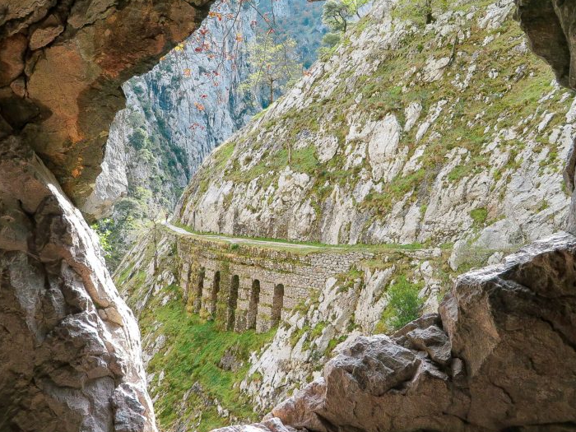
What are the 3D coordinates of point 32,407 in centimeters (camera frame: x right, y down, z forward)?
(-287, 216, 505)

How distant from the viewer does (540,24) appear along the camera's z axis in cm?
477

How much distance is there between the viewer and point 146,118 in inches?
3035

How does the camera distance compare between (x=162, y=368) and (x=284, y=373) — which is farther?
(x=162, y=368)

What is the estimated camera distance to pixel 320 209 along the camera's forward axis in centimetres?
2362

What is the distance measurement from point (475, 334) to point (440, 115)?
17946 millimetres

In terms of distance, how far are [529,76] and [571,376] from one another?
1840 cm

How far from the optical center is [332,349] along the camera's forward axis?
1639 cm

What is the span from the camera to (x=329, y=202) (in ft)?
76.7

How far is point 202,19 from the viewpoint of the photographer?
5246mm

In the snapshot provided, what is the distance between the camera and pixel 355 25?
33971 mm

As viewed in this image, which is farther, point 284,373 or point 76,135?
point 284,373

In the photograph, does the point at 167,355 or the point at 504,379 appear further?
the point at 167,355

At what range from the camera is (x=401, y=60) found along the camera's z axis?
26875 mm

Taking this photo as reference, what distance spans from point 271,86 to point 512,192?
2966 centimetres

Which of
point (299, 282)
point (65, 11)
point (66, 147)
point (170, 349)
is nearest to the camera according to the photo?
point (65, 11)

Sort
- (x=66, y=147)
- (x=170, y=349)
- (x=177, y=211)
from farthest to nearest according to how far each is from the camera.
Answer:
(x=177, y=211) > (x=170, y=349) > (x=66, y=147)

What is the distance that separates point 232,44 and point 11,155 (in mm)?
3294

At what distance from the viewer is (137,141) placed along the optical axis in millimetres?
65597

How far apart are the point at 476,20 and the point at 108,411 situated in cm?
2655

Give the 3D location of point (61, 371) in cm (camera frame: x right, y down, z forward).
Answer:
(-261, 180, 517)

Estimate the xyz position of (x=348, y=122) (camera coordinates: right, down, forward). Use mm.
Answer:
(3617, -5581, 26242)

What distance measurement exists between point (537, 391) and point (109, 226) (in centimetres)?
4696
